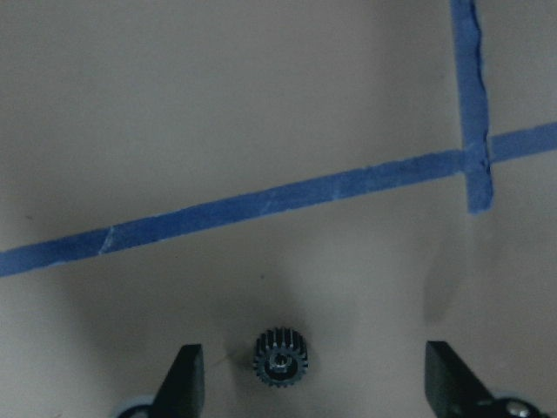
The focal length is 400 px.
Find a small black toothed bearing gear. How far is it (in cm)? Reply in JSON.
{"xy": [281, 350], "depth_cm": 16.0}
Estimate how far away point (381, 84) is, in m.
0.138
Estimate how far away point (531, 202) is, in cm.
15.2
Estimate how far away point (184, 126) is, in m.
0.140
